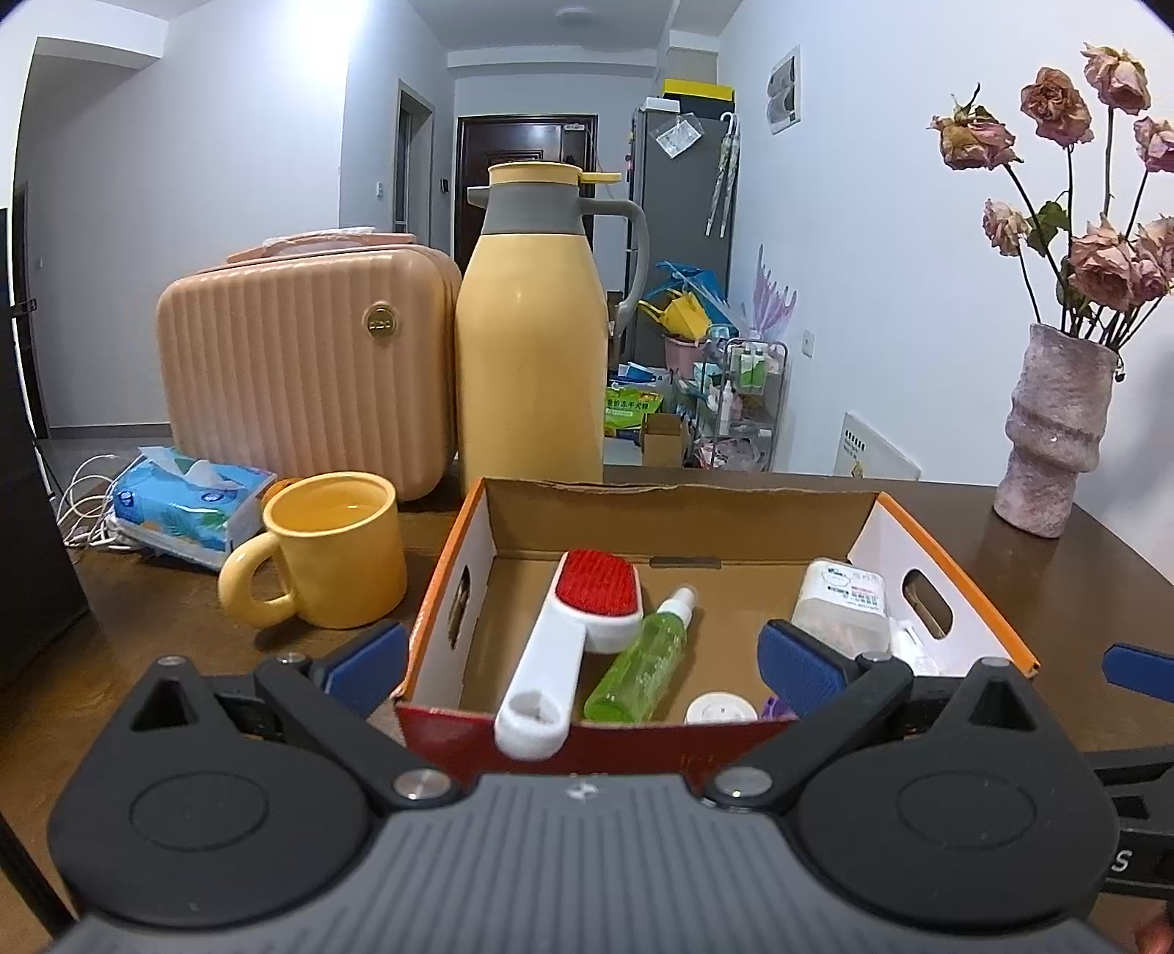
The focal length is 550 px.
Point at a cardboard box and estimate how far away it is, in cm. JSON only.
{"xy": [662, 439], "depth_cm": 215.9}
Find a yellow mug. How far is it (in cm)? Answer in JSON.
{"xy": [340, 541], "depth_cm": 31.6}
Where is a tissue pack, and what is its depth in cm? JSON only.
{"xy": [189, 508], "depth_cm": 35.5}
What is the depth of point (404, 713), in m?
0.202
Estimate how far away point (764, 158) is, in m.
2.084
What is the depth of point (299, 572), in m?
0.317
